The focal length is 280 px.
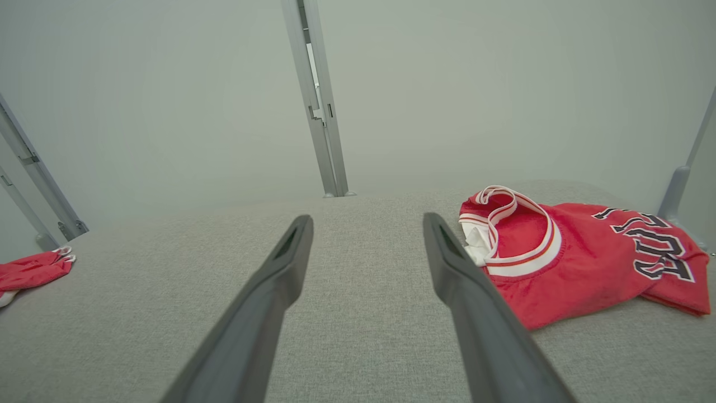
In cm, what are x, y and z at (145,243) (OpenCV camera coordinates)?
(-36.4, 7.3, 46.3)

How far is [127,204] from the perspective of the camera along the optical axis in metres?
0.951

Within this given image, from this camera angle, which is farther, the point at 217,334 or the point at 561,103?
the point at 561,103

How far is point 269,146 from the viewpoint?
2.640 feet

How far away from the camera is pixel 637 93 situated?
0.644m

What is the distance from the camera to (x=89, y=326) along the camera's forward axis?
12.21 inches

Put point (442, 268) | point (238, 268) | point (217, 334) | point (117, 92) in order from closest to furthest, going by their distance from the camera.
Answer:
point (217, 334)
point (442, 268)
point (238, 268)
point (117, 92)

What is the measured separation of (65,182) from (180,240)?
0.893m

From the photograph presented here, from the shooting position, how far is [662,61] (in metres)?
0.608

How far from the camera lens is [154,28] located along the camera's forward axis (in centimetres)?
68.4

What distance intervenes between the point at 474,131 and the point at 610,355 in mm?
614

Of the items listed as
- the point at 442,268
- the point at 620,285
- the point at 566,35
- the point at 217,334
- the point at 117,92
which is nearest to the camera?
the point at 217,334

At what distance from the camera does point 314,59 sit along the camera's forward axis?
0.692 m

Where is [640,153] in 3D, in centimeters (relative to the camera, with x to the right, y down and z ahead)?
(74.7, -12.6, 70.8)

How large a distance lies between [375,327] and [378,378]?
45 millimetres

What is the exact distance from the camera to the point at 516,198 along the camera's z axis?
330 mm

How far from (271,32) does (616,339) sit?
0.811m

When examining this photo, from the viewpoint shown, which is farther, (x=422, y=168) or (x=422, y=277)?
(x=422, y=168)

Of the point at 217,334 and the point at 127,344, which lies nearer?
the point at 217,334

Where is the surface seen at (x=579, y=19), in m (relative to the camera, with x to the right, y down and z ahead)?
(0.493, -0.403, 0.594)

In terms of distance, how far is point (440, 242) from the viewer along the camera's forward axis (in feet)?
0.309

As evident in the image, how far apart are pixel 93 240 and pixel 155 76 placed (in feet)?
1.555

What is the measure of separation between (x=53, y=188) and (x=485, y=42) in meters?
1.459
